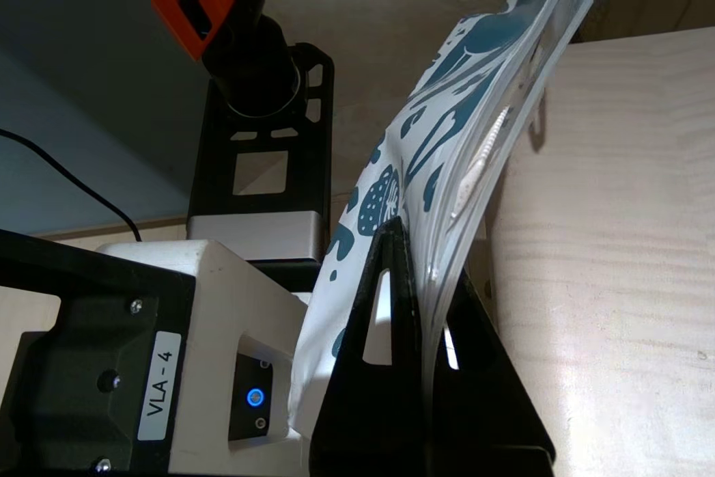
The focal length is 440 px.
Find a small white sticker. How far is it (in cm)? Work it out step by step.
Pixel: (167, 342)
Endpoints: (150, 440), (169, 332)
Apparent span = √((169 - 150)² + (440 - 332)²) = 110 px
Real span ≈ 4.0 cm
Depth = focal length · real span / apparent span = 440 · 4.0 / 110 = 16.0 cm
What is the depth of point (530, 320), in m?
0.292
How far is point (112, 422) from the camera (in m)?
0.158
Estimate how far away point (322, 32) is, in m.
1.505
